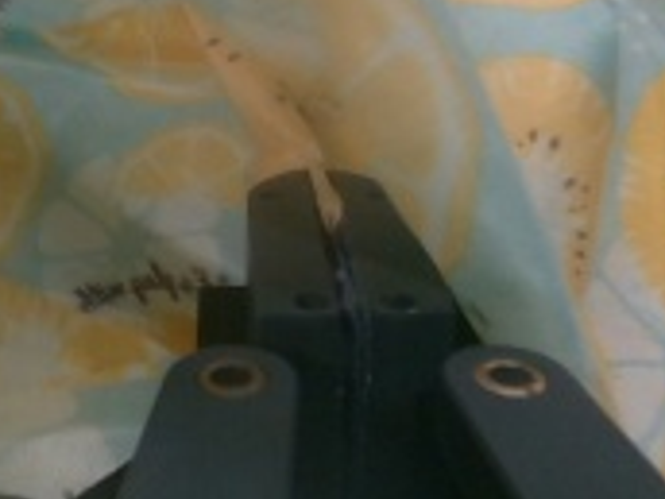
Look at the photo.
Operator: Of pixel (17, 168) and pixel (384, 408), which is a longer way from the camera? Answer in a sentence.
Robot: Pixel (17, 168), it's more distant.
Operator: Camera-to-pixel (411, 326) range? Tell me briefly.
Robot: 8.2 centimeters.
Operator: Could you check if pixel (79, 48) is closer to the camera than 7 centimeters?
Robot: No.
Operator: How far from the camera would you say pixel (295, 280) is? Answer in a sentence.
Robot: Pixel (295, 280) sits about 8.6 centimeters away.
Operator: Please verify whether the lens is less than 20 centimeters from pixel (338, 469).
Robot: Yes.
